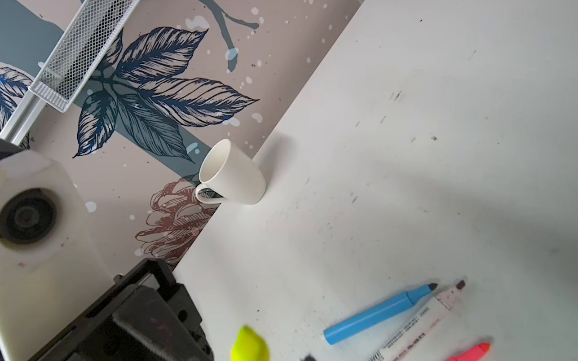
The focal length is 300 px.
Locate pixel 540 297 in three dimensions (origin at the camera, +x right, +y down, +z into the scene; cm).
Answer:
(18.4, 8.2, 24.8)

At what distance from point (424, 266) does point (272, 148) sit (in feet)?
1.185

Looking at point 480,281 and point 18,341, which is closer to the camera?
point 18,341

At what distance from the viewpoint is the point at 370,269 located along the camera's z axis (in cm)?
34.2

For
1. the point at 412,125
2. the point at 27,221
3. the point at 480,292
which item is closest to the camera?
the point at 27,221

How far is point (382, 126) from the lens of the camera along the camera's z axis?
0.440 metres

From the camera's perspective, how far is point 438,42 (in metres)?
0.453

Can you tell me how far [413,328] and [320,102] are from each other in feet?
1.290

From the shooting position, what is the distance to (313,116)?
1.843 ft

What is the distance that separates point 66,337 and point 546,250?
32.8 cm

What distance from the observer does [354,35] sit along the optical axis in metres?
0.607

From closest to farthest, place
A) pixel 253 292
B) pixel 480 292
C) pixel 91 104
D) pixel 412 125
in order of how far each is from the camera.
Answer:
pixel 480 292 < pixel 412 125 < pixel 253 292 < pixel 91 104

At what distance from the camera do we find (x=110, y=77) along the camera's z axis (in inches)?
20.33

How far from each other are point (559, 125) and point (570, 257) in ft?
0.380

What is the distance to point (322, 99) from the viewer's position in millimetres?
569

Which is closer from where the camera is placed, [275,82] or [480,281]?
[480,281]

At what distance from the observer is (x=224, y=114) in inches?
25.34

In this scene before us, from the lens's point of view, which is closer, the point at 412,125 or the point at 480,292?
the point at 480,292

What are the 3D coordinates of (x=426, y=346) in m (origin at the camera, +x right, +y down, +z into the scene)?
(0.117, 0.135, 0.273)

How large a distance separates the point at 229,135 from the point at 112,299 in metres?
0.545

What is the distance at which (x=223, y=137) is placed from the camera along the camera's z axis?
0.657m

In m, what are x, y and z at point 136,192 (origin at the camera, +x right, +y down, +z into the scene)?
(-0.323, 0.024, 0.600)

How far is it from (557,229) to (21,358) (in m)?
0.356
